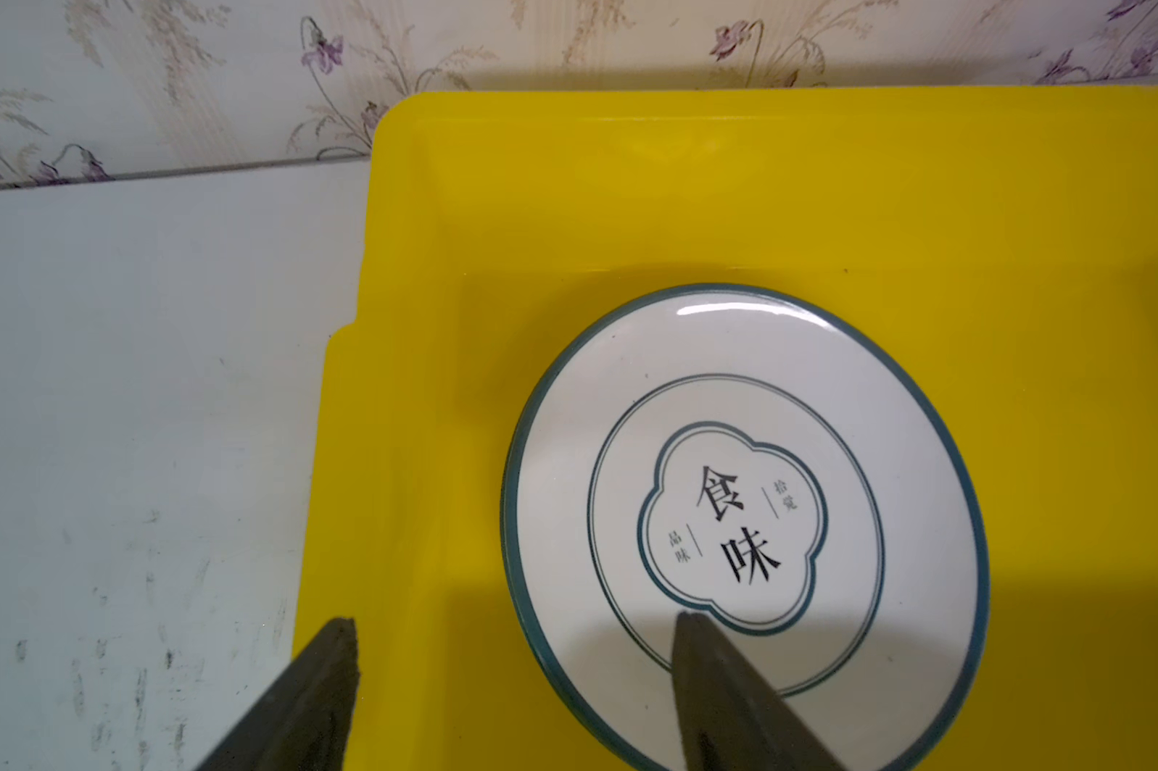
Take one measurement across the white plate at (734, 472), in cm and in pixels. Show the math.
Physical span ≈ 17.8 cm
Edge pixels: (502, 541), (982, 534)
Span in the image = √((982 − 502)² + (541 − 534)²) = 480 px
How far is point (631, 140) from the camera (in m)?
0.171
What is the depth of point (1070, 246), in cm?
22.6
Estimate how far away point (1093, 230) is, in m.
0.215
